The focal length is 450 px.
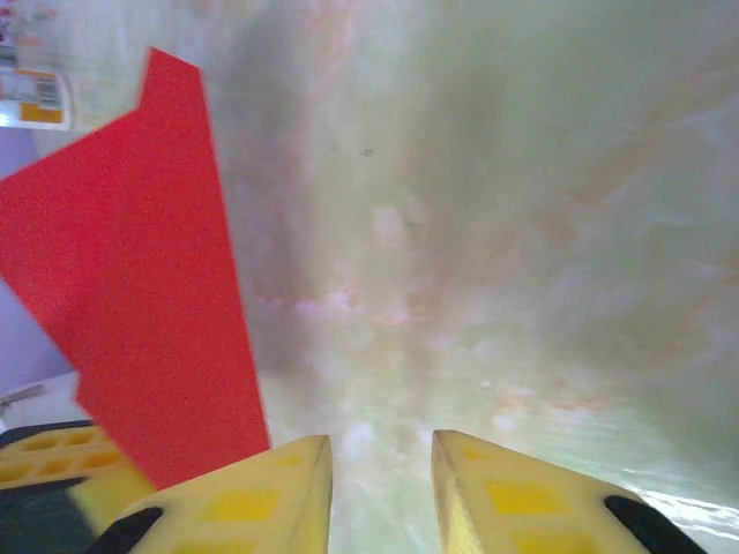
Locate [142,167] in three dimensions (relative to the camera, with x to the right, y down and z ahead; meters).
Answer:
(-0.068, -0.032, 0.131)

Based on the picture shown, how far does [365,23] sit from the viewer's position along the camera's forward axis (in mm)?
136

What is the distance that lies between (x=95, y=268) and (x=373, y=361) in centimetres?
9.3

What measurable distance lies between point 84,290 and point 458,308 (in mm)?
112

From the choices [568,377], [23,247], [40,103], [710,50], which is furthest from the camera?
[40,103]

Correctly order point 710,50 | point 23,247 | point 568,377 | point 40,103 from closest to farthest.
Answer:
point 710,50 < point 568,377 < point 23,247 < point 40,103

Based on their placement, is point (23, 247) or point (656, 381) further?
point (23, 247)

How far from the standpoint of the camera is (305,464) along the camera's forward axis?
0.251ft

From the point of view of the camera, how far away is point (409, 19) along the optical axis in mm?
124

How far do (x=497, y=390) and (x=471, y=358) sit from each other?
1.1 cm

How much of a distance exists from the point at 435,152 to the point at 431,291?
4.0cm

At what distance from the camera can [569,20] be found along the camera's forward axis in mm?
94

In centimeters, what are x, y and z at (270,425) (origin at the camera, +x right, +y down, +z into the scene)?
(-5.0, 7.3, 22.2)

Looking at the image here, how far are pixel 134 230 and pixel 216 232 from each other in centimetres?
2.3

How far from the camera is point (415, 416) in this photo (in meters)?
0.15

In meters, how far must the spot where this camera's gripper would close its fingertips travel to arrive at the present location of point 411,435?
0.06

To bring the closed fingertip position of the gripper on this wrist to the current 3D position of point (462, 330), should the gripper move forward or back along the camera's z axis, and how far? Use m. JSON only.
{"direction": "forward", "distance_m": 0.034}

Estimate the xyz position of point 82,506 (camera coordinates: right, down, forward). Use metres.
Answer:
(-0.080, 0.063, 0.122)

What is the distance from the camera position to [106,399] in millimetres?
128

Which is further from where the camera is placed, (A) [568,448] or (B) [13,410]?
(B) [13,410]

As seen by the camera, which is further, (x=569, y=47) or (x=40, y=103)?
(x=40, y=103)

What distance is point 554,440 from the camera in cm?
11.2

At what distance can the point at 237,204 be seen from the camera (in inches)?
8.30

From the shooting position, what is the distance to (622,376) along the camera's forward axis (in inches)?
3.84

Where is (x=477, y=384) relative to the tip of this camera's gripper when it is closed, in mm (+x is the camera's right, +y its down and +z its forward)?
(28, -6, 34)

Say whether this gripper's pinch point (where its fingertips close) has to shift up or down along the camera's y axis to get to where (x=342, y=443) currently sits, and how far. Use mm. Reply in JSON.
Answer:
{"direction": "down", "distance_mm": 30}

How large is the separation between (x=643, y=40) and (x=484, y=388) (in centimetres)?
8.8
